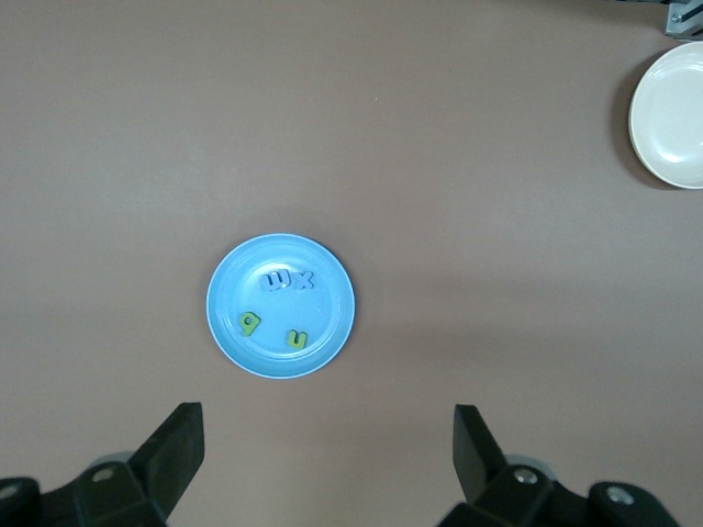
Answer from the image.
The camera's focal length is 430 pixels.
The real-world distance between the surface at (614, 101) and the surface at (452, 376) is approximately 457 mm.
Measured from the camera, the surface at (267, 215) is 588 mm away.
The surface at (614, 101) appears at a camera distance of 601 mm.
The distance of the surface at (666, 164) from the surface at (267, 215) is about 570 mm.
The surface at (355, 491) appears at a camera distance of 630 mm.
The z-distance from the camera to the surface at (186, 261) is 587 mm.
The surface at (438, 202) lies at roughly 599 mm from the camera.
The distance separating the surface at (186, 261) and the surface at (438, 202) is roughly 361 mm.
